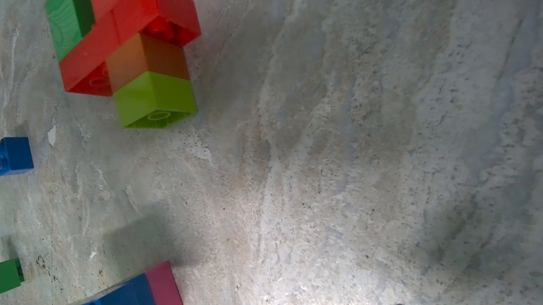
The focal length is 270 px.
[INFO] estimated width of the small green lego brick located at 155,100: 4.4 cm
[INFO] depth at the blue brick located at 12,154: 26.8 cm
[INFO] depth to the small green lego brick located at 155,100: 14.2 cm
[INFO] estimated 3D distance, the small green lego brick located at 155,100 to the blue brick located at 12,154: 22.7 cm
